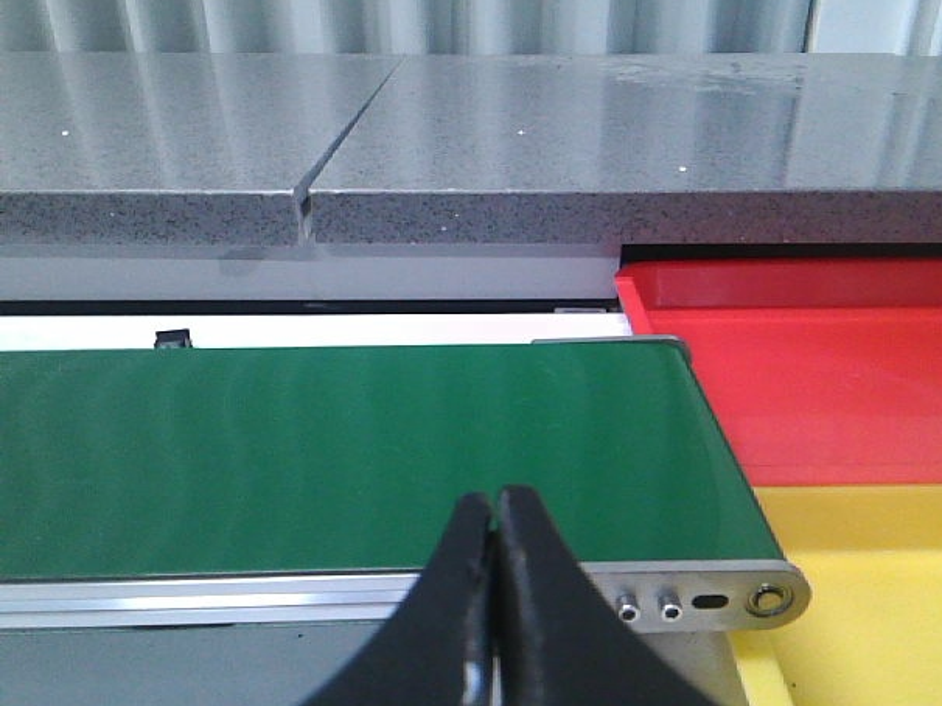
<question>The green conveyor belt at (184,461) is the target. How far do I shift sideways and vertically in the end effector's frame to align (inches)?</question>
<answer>Left: 4.9 in and down: 3.1 in</answer>
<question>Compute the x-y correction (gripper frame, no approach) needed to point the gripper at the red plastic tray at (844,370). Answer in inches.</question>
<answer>Right: 8.5 in and down: 4.6 in</answer>
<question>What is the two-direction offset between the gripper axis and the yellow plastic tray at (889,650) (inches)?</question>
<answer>Right: 6.0 in and down: 5.9 in</answer>
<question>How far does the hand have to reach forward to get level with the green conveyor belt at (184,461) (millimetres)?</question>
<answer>Approximately 166 mm</answer>
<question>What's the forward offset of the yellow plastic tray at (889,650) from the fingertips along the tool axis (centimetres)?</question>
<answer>Approximately 14.4 cm</answer>
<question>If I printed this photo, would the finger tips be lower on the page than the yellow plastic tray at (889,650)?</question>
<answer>No</answer>
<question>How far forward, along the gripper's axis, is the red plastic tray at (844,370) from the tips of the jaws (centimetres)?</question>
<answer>Approximately 35.4 cm</answer>
